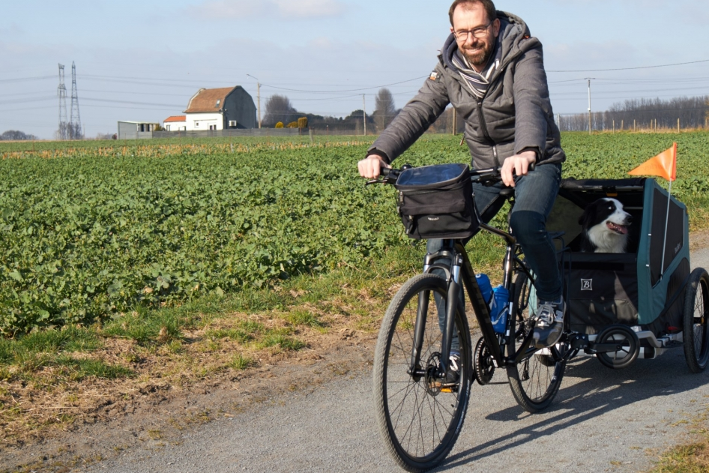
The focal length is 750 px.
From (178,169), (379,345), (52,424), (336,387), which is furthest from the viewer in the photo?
(178,169)

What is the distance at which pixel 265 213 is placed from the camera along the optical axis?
11363mm

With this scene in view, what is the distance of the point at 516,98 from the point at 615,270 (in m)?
1.45

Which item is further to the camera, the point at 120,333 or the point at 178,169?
the point at 178,169

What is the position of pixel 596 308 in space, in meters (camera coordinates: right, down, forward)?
(1.49, 0.44, 4.59)

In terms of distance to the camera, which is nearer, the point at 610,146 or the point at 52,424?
the point at 52,424

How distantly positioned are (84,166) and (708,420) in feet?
112

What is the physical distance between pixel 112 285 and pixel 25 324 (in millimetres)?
1119

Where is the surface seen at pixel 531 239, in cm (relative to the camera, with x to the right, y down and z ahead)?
(88, 2, 375)

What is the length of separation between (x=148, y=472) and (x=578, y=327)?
2687mm

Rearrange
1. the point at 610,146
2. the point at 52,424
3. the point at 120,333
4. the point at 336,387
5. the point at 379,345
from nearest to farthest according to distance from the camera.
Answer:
the point at 379,345
the point at 52,424
the point at 336,387
the point at 120,333
the point at 610,146

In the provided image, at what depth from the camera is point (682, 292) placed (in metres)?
5.03

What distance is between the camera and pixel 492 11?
3758 mm

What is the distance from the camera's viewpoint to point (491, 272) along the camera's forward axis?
27.1 feet

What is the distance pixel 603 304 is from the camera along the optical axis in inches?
180

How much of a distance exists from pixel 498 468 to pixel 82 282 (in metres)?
4.89

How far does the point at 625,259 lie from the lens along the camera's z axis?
178 inches

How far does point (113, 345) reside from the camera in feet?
17.3

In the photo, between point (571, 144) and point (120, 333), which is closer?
point (120, 333)

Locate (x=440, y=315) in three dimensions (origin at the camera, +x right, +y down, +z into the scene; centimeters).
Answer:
(40, 36, 347)

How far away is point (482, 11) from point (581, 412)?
2.25 m

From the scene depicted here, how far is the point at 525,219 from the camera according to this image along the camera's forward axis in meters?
3.69

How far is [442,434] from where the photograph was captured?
139 inches
